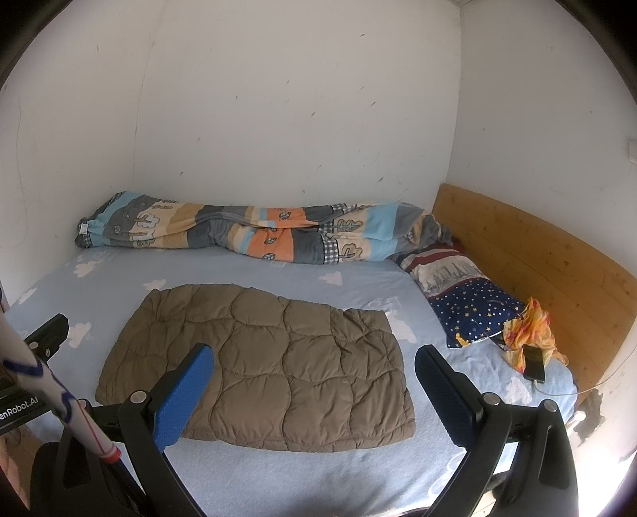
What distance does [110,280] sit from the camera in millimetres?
596

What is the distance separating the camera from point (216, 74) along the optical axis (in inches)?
35.40

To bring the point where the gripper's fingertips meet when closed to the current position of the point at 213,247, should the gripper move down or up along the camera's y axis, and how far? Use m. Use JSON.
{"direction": "up", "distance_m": 0.140}

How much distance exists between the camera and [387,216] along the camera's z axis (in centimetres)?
95.3

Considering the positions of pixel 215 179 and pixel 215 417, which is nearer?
pixel 215 417

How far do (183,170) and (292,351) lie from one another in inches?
49.42

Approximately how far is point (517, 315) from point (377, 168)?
1.036 meters

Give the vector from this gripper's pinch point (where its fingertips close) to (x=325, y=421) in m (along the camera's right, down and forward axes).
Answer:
(0.013, 0.167, 0.162)

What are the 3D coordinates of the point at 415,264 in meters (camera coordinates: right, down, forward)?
(0.417, -0.037, 0.955)

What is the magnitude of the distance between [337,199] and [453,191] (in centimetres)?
67.6

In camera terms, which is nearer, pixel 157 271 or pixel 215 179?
pixel 157 271

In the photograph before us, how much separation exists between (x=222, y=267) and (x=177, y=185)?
76.2cm

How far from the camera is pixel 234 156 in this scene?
115.0 cm

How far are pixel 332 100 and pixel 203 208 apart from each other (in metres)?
0.859

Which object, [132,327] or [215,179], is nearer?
[132,327]

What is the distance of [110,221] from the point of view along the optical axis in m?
0.757

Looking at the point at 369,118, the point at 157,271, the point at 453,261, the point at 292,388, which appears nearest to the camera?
the point at 292,388

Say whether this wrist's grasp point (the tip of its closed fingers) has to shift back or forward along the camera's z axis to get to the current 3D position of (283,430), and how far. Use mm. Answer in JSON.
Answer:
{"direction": "forward", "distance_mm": 142}

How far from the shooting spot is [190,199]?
1.221m

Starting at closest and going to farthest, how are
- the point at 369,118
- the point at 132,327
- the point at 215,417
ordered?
the point at 215,417, the point at 132,327, the point at 369,118

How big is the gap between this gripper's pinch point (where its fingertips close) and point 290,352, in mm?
251

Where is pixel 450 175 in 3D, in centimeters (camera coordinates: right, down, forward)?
(83.0, -60.2, 125.1)

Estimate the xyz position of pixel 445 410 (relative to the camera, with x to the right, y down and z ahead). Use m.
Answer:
(0.051, 0.053, 0.075)

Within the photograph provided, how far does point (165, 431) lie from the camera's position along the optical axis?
5.8 centimetres

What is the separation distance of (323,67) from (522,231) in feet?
4.024

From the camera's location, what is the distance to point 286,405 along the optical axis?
0.294 metres

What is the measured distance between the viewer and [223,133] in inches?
42.52
